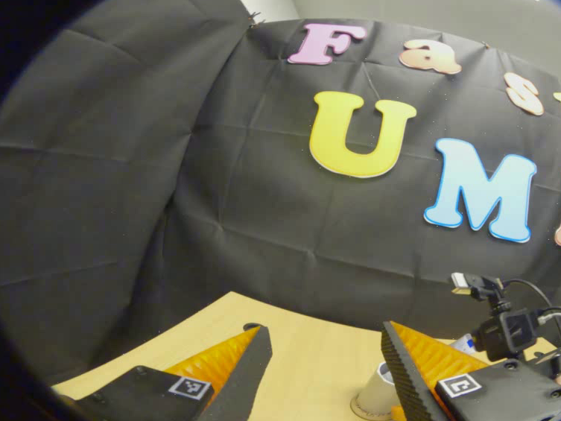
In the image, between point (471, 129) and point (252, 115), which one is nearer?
point (471, 129)

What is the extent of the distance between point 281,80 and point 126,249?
0.982 m

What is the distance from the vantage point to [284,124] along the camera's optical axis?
0.826 metres

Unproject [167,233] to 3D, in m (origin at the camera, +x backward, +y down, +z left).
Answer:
(-0.939, 0.105, 0.489)

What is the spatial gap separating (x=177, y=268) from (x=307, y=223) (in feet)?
1.914

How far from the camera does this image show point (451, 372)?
0.060 meters

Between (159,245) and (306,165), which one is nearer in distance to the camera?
(306,165)

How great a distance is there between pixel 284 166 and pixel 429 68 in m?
0.773

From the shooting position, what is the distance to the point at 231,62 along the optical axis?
0.976 meters

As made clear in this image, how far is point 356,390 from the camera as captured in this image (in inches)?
12.66

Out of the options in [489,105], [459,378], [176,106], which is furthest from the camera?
[176,106]

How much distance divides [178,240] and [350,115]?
2.795 feet

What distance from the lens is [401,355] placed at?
8.8 centimetres

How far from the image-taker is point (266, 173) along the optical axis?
2.698 ft

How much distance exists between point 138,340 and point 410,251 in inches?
48.64

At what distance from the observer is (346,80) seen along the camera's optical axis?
77.5 cm

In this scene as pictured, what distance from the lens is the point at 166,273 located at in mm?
924

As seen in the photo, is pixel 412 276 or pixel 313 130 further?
pixel 313 130

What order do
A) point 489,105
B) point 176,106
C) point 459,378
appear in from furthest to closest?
point 176,106, point 489,105, point 459,378

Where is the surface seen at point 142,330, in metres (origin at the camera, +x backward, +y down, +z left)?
(-0.848, 0.609, 0.678)

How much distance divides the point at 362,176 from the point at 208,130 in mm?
661

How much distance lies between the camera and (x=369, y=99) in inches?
29.06

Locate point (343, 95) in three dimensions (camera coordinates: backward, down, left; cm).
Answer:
(-76.9, -48.7, -21.5)
